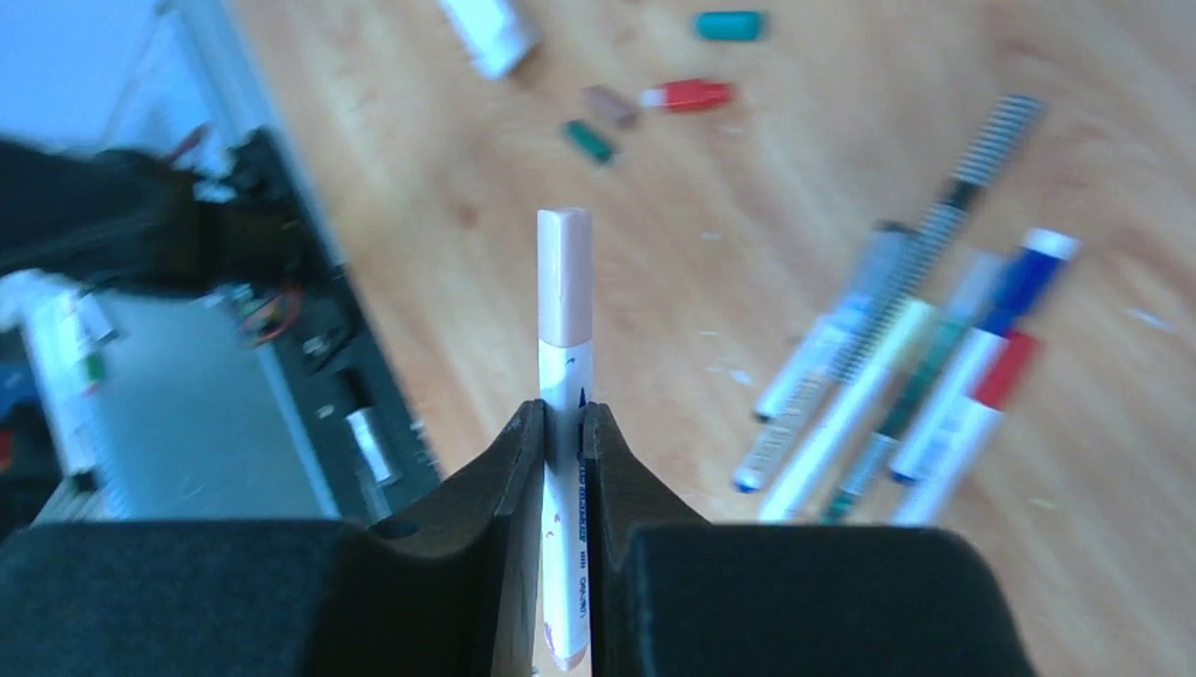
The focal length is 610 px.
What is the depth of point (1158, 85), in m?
0.21
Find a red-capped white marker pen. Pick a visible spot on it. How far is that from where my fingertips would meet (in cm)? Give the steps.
Where the fingertips would meet: at (568, 415), depth ≈ 14.9 cm
Red-capped white marker pen: at (683, 95), depth ≈ 29.0 cm
Ahead = object depth - fingertip depth = 29.0 - 14.9 = 14.1 cm
Right of the fingertips ≈ 5.0 cm
Down from the fingertips ≈ -13.5 cm
Distance = sqrt(ahead^2 + right^2 + down^2) = sqrt(14.1^2 + 5.0^2 + (-13.5)^2) = 20.2 cm
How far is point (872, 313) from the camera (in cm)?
25.3
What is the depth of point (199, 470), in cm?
57.6
